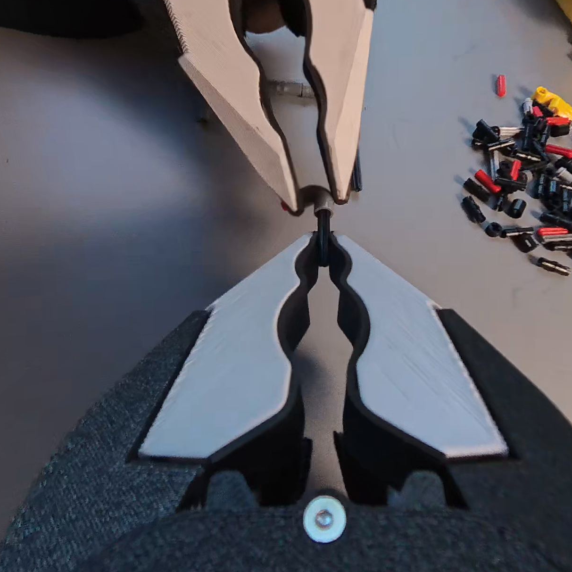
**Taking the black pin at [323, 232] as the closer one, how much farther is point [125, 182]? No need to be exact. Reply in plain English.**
Around 2 inches deeper.

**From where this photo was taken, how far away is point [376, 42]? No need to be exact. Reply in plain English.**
I'd say 9 inches.

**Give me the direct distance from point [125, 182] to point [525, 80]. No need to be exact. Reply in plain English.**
About 10 inches apart.

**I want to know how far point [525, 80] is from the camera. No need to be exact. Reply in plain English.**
I'd estimate 9 inches.

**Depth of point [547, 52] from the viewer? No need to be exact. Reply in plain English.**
Close to 10 inches.

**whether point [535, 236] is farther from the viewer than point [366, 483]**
yes

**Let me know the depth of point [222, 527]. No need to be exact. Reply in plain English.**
Point [222, 527] sits about 2 inches away.

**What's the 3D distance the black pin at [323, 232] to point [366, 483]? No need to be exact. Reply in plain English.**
4 inches or so.

